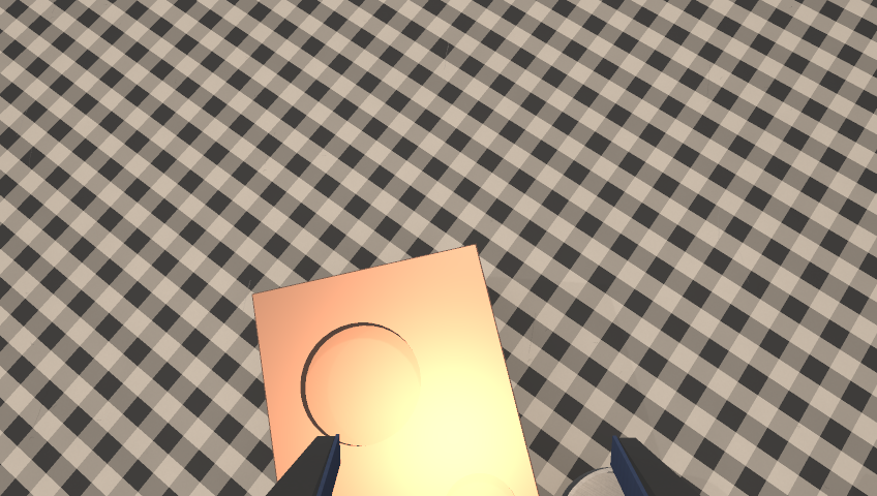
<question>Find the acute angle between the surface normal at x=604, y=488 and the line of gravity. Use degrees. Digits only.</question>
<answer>0</answer>
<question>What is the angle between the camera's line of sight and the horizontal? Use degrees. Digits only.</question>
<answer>73</answer>
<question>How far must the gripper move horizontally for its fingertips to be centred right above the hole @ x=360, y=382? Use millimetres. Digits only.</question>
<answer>44</answer>
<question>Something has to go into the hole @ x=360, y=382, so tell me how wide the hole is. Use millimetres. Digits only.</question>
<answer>42</answer>
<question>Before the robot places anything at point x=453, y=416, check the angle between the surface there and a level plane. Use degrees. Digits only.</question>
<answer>0</answer>
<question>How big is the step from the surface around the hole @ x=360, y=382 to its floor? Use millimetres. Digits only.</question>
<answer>7</answer>
